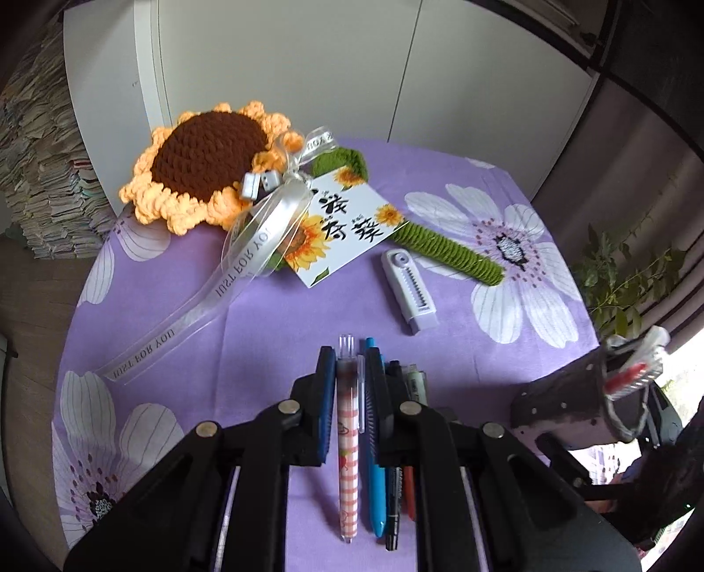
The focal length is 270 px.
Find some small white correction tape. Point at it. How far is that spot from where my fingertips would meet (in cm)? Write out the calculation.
Where the fingertips would meet: at (352, 357), depth ≈ 13.1 cm
Small white correction tape: at (409, 288), depth ≈ 21.3 cm
Forward = object depth − fingertip depth = 21.3 − 13.1 = 8.2 cm
Right of the fingertips ≈ 4.5 cm
Down from the fingertips ≈ -3.4 cm
Straight-line distance = √(forward² + right² + down²) = √(8.2² + 4.5² + (-3.4)²) = 10.0 cm
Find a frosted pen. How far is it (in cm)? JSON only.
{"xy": [348, 392], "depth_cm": 11.7}
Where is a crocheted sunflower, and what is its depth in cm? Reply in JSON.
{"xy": [192, 169], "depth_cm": 19.8}
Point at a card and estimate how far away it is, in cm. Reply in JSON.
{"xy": [348, 217], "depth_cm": 22.6}
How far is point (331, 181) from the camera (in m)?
0.241
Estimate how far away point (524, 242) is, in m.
0.295
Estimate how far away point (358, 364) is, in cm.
12.2
